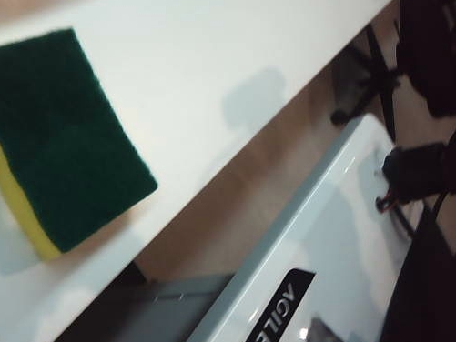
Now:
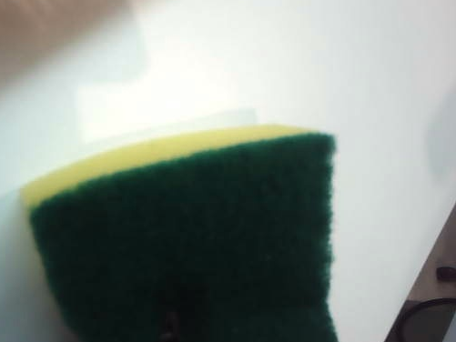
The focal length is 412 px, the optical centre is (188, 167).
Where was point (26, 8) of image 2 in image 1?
[0, 5]
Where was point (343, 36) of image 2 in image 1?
[158, 48]
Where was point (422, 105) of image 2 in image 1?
[209, 92]
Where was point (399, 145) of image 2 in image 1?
[192, 107]
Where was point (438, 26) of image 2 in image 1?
[221, 55]
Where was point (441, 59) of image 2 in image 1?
[223, 72]
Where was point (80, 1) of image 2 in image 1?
[23, 7]
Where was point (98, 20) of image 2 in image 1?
[30, 15]
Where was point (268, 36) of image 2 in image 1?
[115, 39]
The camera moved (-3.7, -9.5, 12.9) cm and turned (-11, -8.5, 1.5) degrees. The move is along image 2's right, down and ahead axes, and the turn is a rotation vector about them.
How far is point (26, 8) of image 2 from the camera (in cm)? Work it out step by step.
Same point in image 1: (0, 5)
Lens distortion: small
With the camera's turn undone = (0, 5) rotated by (11, 8.5, -1.5) degrees = (50, -77)
Shift in y = -77 - 8 = -85 px
Pixels from centre = -77 - 167 = -244 px
Depth = (focal length * move down - pixels from centre * move ahead) / shift = (412 * (-9.5) - (-244) * 12.9) / (-85) = (-3914 - (-3147.6)) / (-85) = -766.4 / (-85) = 9.0 cm
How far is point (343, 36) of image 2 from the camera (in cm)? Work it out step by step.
Same point in image 1: (158, 48)
Lens distortion: small
With the camera's turn undone = (158, 48) rotated by (11, 8.5, -1.5) degrees = (215, -44)
Shift in x = 215 - 343 = -128 px
Pixels from centre = 215 - 188 = 27 px
Depth = (focal length * move right - pixels from centre * move ahead) / shift = (412 * (-3.7) - 27 * 12.9) / (-128) = (-1524.4 - 348.3) / (-128) = -1872.7 / (-128) = 14.6 cm
